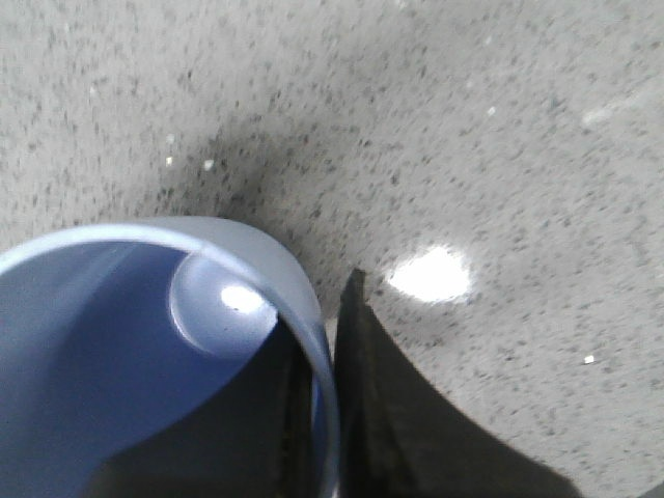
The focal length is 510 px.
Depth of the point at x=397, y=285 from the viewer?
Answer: 20.1 cm
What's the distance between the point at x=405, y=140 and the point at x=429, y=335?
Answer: 7.8 cm
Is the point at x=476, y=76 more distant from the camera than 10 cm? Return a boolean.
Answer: true
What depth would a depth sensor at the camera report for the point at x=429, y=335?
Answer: 20.1 cm
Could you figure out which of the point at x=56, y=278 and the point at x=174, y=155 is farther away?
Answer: the point at x=174, y=155
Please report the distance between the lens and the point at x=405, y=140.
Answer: 20.1 cm
